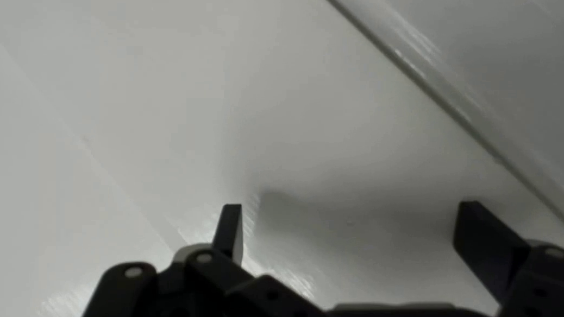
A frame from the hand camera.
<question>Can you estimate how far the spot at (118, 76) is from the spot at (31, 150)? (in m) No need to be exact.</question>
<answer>About 0.06 m.</answer>
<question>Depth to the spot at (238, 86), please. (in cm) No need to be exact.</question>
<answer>About 18 cm.</answer>
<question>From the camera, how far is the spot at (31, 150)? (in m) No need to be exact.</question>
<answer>About 0.20 m.</answer>
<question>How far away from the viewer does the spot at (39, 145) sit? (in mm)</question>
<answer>About 197 mm.</answer>
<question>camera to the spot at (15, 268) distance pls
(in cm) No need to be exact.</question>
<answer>About 21 cm.</answer>
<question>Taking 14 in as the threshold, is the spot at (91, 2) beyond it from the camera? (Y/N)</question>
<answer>N.</answer>
